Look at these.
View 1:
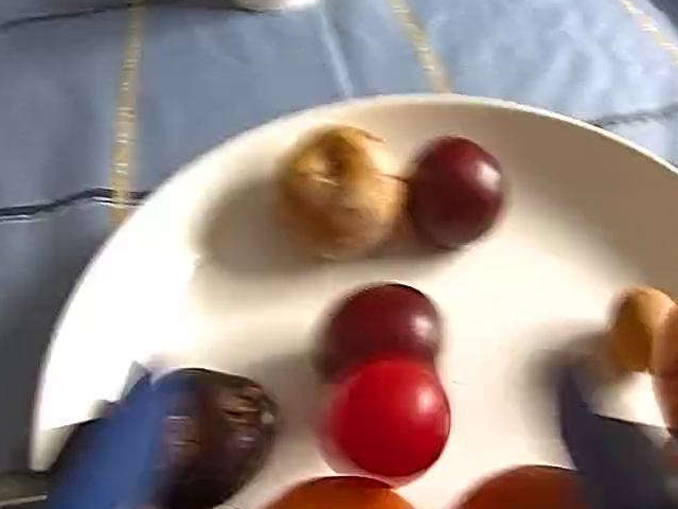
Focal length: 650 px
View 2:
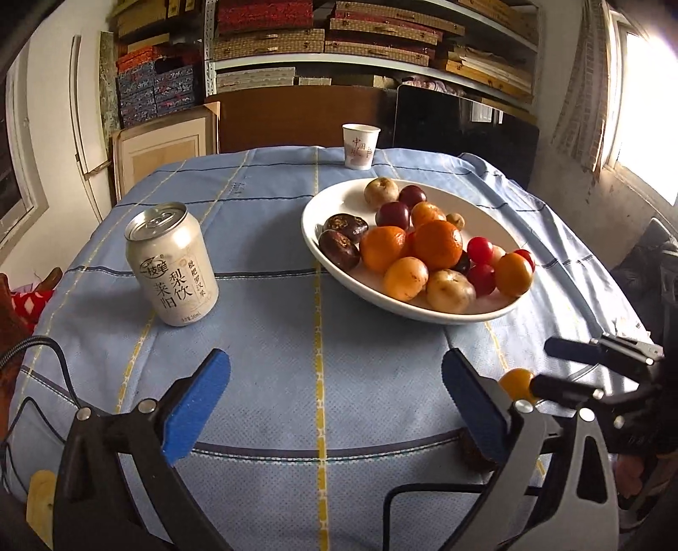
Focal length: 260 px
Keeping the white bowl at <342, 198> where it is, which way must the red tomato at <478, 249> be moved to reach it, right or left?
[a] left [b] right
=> [a] left
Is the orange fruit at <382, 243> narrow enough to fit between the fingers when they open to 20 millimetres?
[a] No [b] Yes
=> [a] No
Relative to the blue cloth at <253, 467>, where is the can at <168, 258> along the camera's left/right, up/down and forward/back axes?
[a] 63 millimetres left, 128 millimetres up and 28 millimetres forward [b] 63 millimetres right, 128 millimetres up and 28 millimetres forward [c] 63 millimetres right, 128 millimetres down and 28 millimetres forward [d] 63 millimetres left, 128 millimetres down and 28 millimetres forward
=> [a] 63 millimetres left, 128 millimetres up and 28 millimetres forward
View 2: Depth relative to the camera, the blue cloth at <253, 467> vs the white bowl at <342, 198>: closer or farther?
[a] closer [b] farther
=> [a] closer
